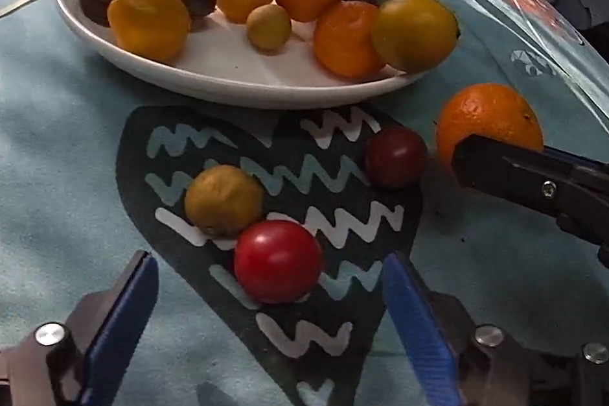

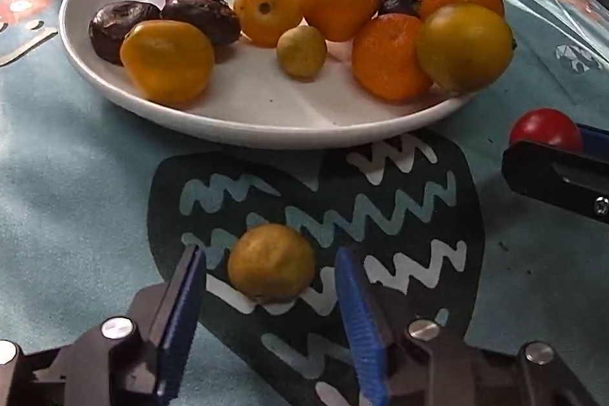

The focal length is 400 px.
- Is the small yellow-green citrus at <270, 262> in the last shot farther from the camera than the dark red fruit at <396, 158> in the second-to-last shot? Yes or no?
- no
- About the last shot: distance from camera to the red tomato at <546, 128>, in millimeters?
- 111 mm
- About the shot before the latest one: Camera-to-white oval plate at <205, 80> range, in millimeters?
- 155 mm
